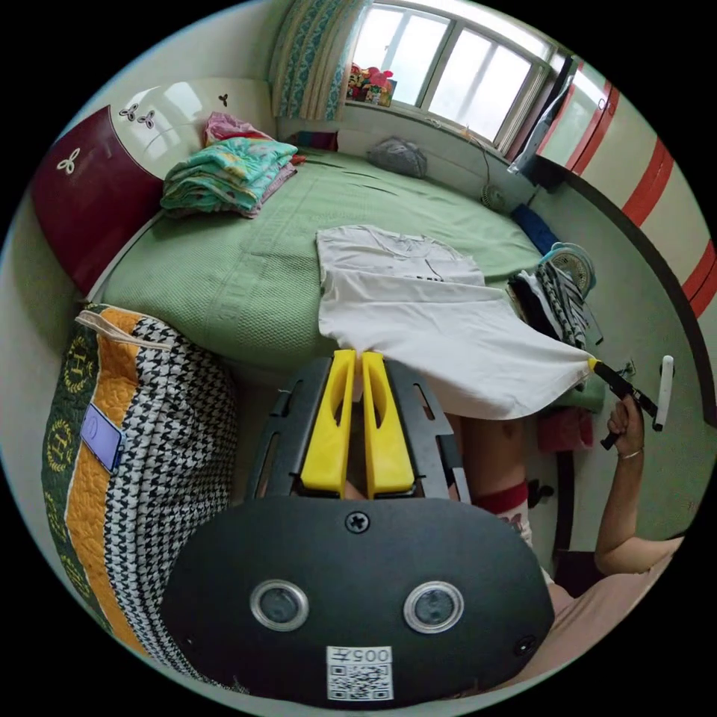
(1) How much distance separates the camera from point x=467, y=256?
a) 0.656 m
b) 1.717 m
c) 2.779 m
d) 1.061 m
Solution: a)
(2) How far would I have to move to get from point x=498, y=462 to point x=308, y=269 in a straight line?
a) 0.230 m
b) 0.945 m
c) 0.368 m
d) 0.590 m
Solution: d)
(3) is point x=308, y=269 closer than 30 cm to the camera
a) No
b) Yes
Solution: a)
